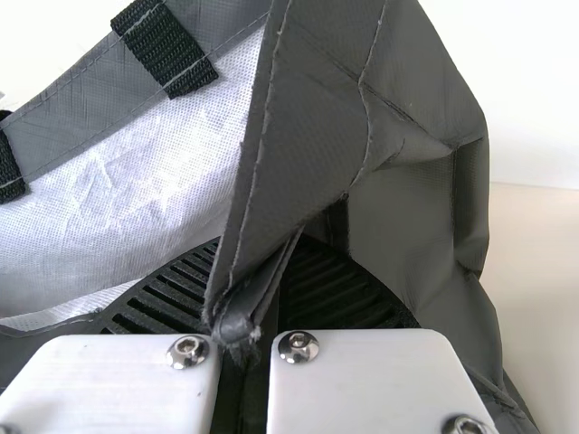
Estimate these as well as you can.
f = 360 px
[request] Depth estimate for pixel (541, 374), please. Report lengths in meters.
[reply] Approximately 0.302m
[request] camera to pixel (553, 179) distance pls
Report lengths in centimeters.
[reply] Approximately 38.3cm
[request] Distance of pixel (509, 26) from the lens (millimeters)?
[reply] Approximately 280mm
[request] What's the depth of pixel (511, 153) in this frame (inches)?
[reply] Approximately 15.2in
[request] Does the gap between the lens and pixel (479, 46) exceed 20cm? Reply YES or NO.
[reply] YES
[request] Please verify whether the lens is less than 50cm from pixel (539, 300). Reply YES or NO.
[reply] YES
